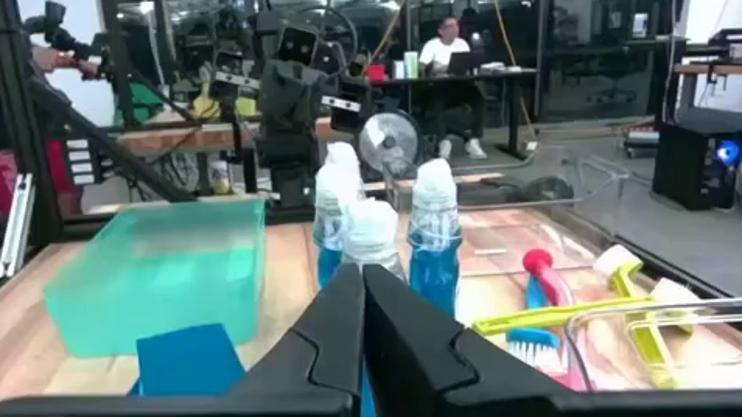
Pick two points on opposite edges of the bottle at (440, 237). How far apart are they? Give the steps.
Physical span: about 3.5 cm
Endpoints: (409, 237), (461, 237)
Span in pixels = 461 - 409 = 52 px
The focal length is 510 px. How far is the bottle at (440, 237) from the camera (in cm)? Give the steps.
Distance = focal length * physical span / span in pixels = 510 * 3.5 / 52 = 34.3 cm
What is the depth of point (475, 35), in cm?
441.9
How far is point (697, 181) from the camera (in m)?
3.129
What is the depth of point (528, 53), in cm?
452.7
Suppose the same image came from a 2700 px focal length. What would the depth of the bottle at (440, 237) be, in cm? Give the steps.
Distance = focal length * physical span / span in pixels = 2700 * 3.5 / 52 = 181.7 cm
